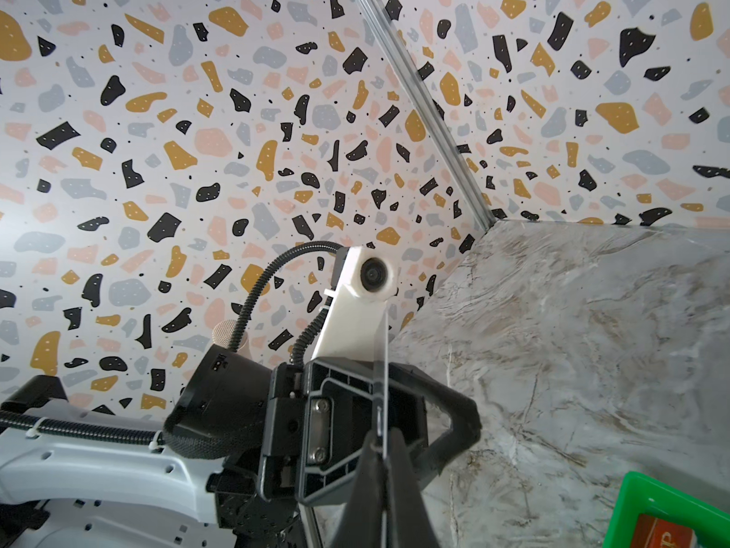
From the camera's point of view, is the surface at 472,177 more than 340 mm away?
yes

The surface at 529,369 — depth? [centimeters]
45.5 cm

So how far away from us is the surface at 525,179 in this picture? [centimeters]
65.3 cm

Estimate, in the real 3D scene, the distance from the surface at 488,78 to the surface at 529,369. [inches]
19.4 in

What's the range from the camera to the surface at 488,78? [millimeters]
560 mm

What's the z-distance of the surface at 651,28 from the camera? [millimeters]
347 mm

